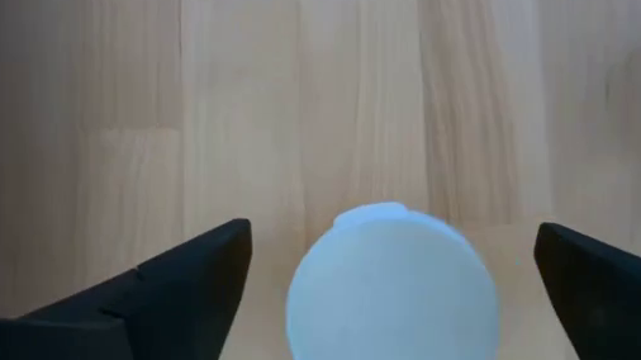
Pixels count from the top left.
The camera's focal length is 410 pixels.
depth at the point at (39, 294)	6.6 inches.
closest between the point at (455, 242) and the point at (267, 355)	The point at (455, 242).
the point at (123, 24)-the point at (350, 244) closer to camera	The point at (350, 244).
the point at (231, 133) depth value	6.4 inches.
